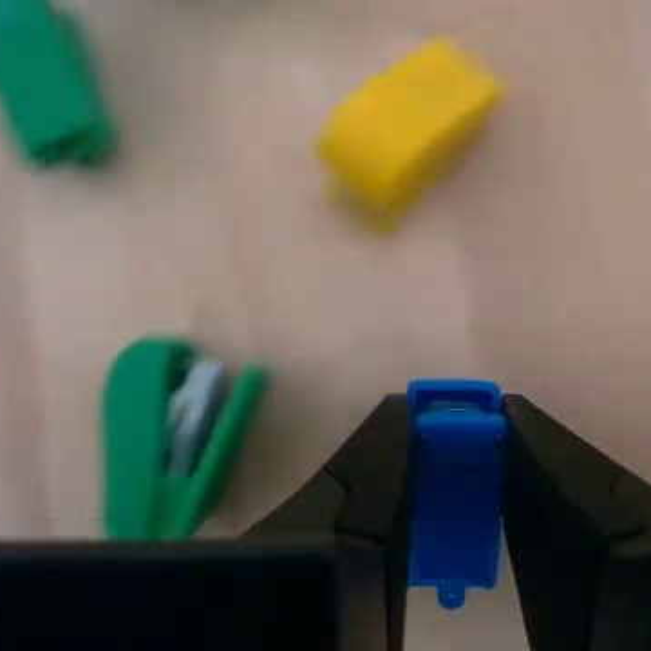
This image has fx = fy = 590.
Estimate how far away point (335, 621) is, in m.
0.040
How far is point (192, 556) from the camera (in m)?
0.034
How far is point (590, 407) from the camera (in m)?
0.121
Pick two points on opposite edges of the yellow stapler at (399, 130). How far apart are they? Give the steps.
True size ≈ 3.9 cm
Opposite edges: (338, 195), (469, 57)
Apparent size = √((469 − 338)² + (195 − 57)²) = 190 px
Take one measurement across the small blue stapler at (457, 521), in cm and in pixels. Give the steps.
True size ≈ 4.0 cm
Opposite edges: (457, 380), (457, 606)
Apparent size = 606 − 380 = 226 px
